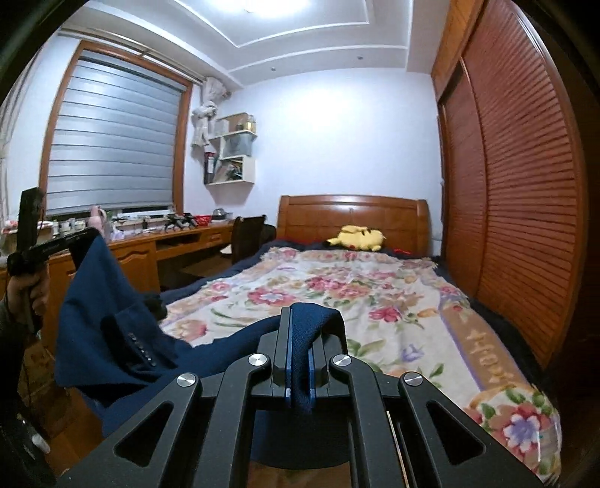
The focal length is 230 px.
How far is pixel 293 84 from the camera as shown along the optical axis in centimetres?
217.5

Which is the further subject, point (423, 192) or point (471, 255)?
point (423, 192)

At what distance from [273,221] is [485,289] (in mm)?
1946

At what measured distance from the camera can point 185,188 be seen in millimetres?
2279

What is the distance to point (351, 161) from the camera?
2.119 m

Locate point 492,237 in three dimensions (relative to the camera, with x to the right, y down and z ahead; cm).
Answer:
(79.9, -7.8, 71.6)

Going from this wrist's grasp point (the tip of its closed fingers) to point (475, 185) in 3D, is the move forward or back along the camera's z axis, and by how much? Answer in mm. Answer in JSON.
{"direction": "forward", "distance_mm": 709}

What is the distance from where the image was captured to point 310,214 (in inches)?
86.48

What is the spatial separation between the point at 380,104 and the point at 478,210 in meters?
1.759

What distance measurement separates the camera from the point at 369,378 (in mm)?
67

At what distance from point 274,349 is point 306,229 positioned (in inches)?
84.26

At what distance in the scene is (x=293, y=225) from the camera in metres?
2.240

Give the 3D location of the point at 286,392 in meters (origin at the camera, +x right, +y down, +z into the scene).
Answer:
(-0.004, 0.044, 0.067)

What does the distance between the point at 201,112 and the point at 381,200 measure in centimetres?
211.2

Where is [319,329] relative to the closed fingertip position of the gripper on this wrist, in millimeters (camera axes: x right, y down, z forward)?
(9, -4, -29)

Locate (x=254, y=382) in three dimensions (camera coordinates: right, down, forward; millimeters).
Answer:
(-14, 42, 70)

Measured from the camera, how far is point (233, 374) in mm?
69

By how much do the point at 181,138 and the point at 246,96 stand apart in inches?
36.93

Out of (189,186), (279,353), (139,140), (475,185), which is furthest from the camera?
(189,186)

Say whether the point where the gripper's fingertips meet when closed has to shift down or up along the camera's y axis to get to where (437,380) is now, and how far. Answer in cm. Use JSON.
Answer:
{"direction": "down", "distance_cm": 21.7}

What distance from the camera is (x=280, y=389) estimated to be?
0.221ft

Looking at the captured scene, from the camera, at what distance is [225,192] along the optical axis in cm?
243.5

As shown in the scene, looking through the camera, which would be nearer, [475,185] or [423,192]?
[475,185]

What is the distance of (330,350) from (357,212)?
2.096 meters

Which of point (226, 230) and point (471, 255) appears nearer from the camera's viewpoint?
point (471, 255)

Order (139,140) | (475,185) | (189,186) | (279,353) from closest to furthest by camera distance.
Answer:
(279,353) → (475,185) → (139,140) → (189,186)

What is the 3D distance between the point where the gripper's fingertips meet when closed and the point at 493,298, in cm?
96.9
